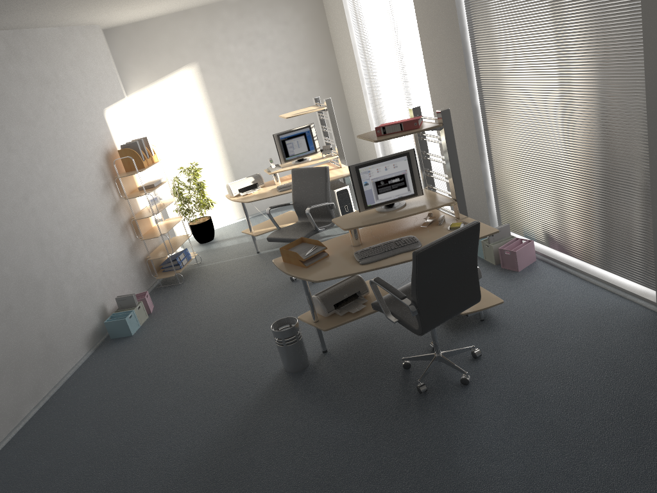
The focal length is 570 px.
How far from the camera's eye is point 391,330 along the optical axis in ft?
14.8

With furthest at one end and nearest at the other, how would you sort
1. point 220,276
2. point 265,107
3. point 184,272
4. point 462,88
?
point 265,107 → point 184,272 → point 220,276 → point 462,88

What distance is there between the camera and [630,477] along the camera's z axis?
2.70m

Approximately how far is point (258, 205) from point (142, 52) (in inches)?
104

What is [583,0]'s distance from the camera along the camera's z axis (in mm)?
3692

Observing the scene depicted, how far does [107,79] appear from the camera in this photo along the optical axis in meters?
6.63

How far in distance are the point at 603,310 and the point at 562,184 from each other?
1060 mm

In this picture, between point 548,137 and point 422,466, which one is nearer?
point 422,466

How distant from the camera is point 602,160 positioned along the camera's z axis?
4.00 meters

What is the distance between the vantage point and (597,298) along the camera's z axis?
4204mm

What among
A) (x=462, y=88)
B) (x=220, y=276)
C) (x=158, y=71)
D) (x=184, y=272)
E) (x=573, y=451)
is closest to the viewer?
(x=573, y=451)

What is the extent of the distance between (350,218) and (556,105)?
176 centimetres

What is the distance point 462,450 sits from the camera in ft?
10.3

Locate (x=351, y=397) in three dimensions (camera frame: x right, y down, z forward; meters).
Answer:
(0.15, 1.02, 3.83)

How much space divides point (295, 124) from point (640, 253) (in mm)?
5550

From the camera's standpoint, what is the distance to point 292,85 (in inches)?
326

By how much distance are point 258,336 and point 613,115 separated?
322 cm

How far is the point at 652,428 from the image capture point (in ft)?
9.66

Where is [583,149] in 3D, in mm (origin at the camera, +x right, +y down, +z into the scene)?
(1860, -704, 4150)

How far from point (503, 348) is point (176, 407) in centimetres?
242

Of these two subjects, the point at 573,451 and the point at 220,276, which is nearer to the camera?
the point at 573,451

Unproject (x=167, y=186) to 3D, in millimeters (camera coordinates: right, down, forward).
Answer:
(-2309, -859, 8143)
